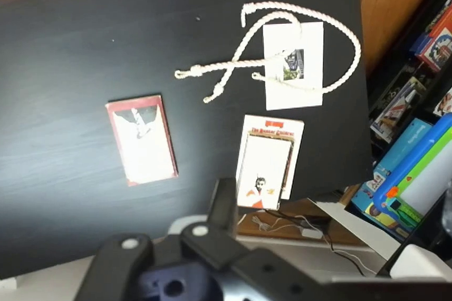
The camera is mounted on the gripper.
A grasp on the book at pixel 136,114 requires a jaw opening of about 11.0 centimeters.
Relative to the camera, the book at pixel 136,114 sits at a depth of 80.2 centimeters.
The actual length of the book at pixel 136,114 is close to 18.5 centimeters.
